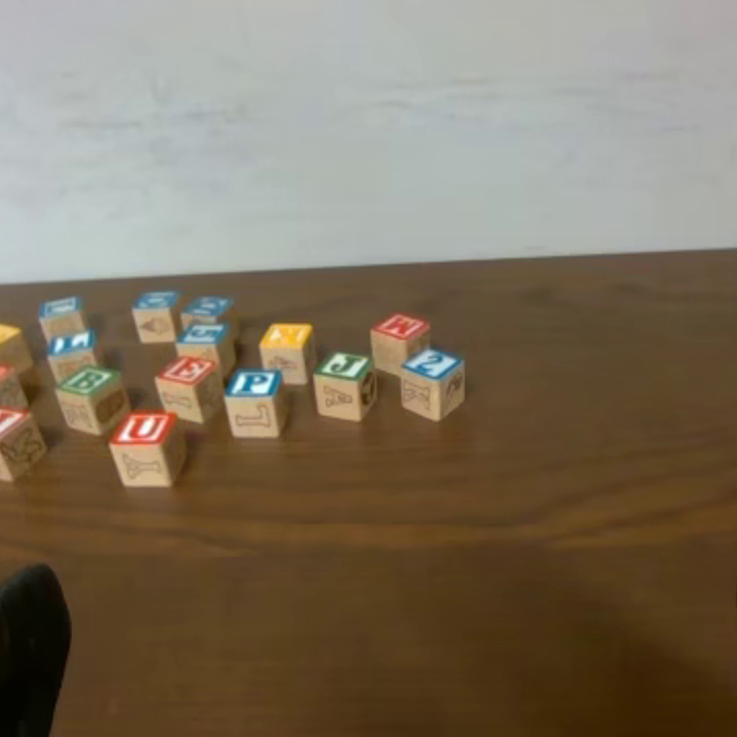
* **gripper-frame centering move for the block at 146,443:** 12.9 centimeters left, then 11.7 centimeters down
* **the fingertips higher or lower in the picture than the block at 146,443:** lower
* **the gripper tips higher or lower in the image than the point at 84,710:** higher
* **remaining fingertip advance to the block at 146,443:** 23.7 centimeters
